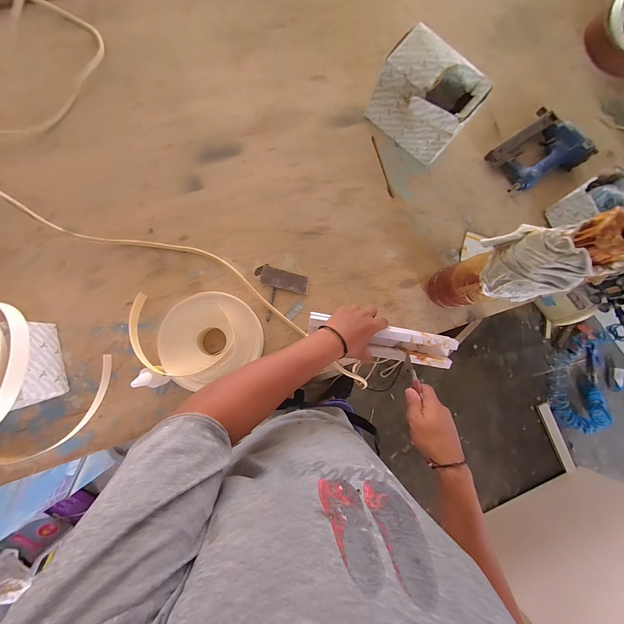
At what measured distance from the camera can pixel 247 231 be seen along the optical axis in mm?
551

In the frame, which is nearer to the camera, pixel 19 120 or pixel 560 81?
pixel 19 120

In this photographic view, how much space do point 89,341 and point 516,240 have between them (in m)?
0.717

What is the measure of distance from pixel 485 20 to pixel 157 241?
37.49 inches

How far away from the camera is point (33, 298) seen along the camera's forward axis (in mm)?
473

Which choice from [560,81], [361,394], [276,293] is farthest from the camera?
[361,394]

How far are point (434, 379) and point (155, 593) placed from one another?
1.502 m

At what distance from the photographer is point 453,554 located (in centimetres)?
23.1

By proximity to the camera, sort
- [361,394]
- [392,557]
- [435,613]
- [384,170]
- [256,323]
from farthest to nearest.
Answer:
[361,394] > [384,170] > [256,323] > [392,557] > [435,613]

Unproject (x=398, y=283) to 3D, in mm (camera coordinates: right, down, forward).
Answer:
(189, -63, 576)

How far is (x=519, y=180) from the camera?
0.607 m

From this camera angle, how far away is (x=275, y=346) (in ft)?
1.742

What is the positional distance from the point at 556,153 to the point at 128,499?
0.966 m

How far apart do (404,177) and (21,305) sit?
2.599 ft

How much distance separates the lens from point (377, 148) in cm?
60.2

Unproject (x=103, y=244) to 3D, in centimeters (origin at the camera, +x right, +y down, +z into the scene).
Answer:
(-39.9, -12.9, 50.4)

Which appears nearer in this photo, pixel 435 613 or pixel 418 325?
pixel 435 613

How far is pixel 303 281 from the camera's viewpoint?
21.47 inches

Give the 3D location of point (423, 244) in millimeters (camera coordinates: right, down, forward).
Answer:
(249, -151, 591)

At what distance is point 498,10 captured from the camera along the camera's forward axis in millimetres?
659

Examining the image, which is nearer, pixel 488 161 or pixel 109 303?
pixel 109 303

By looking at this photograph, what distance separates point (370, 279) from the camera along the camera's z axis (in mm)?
568

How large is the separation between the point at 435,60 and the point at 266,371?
2.089 feet
